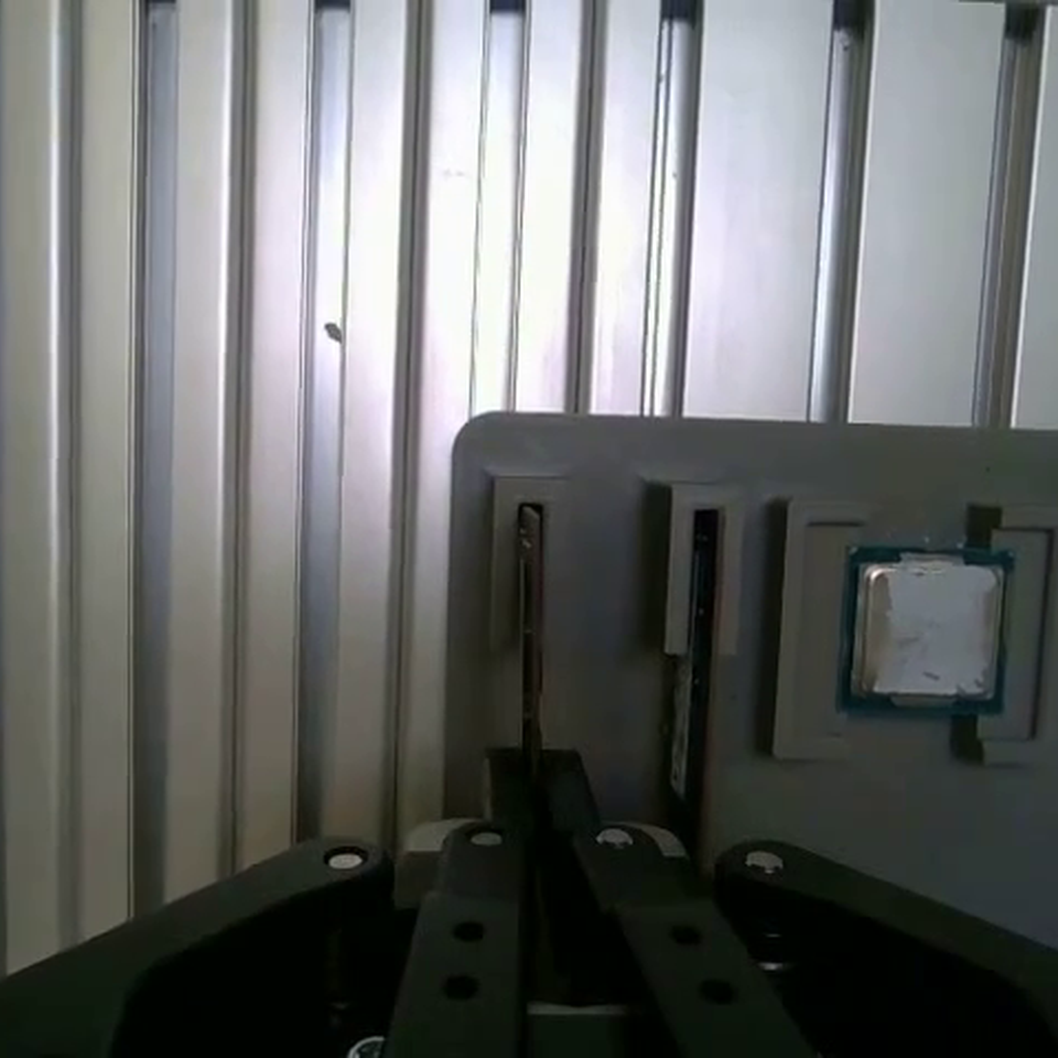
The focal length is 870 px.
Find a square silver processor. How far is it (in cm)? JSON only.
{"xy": [929, 629], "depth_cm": 18.7}
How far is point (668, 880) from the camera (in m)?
0.10
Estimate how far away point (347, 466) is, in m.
0.20
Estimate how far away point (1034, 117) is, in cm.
19.8
